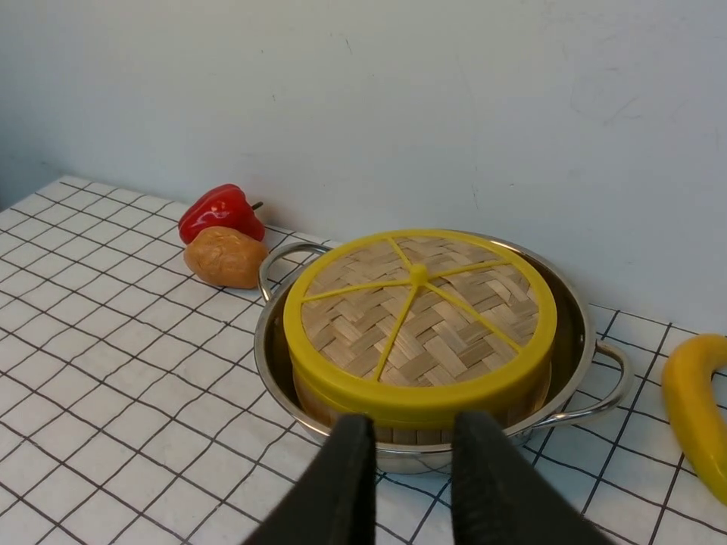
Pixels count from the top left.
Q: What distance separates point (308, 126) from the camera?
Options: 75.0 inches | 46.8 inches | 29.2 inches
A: 29.2 inches
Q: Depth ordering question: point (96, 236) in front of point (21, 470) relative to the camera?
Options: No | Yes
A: No
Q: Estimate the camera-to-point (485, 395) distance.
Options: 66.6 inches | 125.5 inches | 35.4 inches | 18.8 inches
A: 18.8 inches
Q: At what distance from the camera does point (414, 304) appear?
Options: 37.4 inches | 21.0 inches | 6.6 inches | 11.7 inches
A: 21.0 inches
